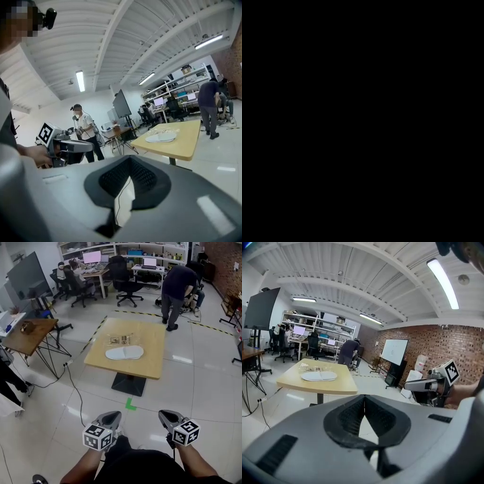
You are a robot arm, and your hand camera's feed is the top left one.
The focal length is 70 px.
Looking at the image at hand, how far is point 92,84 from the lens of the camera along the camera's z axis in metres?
3.095

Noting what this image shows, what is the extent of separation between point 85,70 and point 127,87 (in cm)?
273.5

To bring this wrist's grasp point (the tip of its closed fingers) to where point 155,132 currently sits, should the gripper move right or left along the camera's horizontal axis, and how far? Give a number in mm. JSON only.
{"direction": "right", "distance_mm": 402}

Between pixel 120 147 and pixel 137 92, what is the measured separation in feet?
11.900

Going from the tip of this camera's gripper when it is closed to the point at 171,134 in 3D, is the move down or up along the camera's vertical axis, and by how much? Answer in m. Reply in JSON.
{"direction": "down", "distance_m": 0.080}

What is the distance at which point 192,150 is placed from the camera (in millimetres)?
275

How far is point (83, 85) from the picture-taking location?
2.197 m

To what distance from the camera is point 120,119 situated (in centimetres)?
304.6

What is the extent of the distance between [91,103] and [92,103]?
33mm

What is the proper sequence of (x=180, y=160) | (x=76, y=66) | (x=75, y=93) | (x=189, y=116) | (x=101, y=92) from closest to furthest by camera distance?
(x=180, y=160)
(x=76, y=66)
(x=189, y=116)
(x=75, y=93)
(x=101, y=92)

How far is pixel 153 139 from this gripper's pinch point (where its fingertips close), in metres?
0.593

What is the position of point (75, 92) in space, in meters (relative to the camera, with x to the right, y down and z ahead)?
(-2.223, -1.345, 3.066)

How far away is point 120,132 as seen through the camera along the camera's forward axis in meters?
1.593

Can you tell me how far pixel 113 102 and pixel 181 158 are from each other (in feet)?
8.808

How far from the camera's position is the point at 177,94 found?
2608mm

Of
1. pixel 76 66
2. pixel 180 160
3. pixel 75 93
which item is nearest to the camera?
pixel 180 160

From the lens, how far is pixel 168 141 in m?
0.483

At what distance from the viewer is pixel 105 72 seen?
2.592 meters

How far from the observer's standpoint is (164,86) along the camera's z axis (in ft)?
10.124

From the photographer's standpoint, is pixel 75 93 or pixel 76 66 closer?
pixel 76 66

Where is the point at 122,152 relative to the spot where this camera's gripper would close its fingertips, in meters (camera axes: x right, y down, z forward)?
(0.012, 0.938, 2.038)

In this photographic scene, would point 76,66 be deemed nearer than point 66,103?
Yes

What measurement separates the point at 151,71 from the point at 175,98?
2.064m

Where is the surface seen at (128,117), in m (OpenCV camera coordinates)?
(0.254, -0.101, 2.328)

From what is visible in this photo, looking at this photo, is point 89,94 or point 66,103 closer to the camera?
point 66,103

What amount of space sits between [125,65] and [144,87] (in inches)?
107.95

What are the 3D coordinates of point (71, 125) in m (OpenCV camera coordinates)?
(-2.191, 0.220, 2.868)
